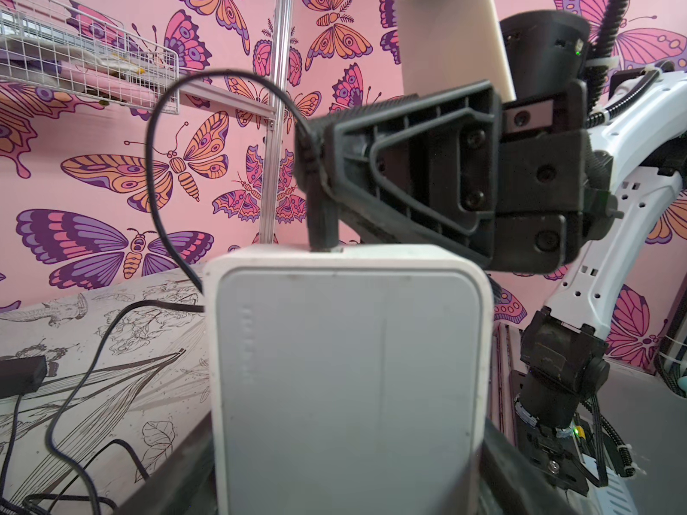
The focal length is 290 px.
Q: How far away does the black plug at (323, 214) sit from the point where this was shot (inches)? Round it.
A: 3 in.
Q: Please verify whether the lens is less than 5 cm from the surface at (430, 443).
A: nope
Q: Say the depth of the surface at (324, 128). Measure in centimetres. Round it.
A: Maybe 7 cm.
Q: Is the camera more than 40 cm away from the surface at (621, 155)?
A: nope
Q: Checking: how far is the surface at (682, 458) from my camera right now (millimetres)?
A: 402 mm or so.
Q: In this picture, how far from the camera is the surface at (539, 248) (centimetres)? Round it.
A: Estimated at 11 cm.
